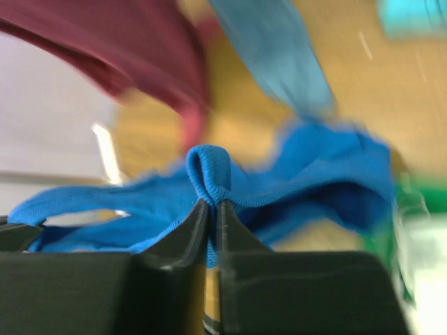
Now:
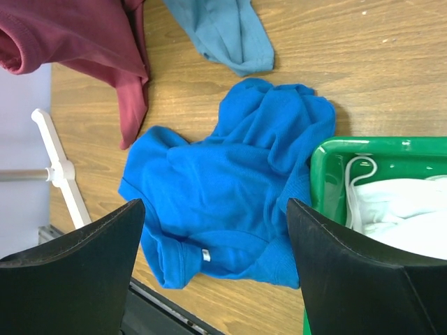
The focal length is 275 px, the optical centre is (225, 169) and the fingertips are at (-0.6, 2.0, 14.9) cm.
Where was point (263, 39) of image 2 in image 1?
[325, 88]
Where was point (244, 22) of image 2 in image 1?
[308, 72]
